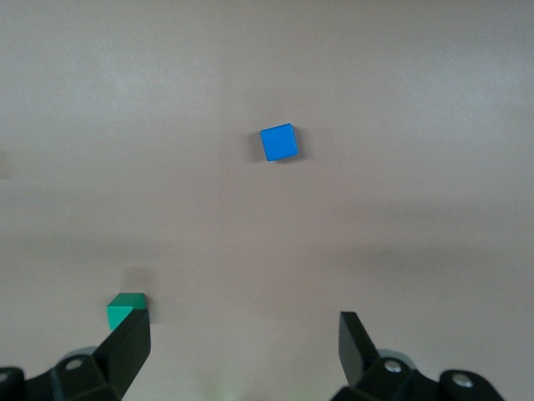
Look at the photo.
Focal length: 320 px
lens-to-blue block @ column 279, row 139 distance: 50.2 centimetres
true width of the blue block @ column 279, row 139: 4.9 centimetres
